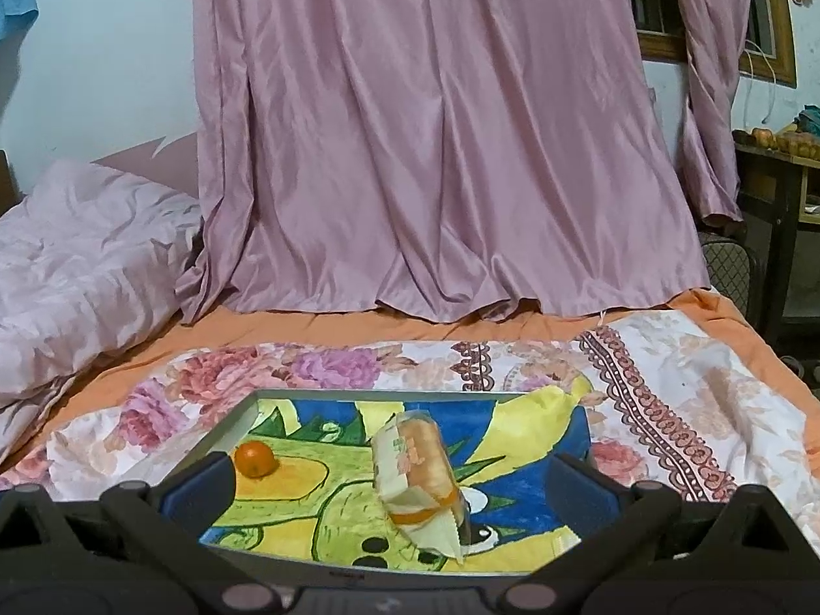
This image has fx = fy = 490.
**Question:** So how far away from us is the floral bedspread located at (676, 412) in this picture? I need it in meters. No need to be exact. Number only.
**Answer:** 0.45

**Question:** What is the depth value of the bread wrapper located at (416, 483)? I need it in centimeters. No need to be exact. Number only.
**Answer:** 31

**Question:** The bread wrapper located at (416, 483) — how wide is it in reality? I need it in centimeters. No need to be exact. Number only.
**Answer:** 5

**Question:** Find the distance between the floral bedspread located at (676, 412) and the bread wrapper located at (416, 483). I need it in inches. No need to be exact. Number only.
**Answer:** 13

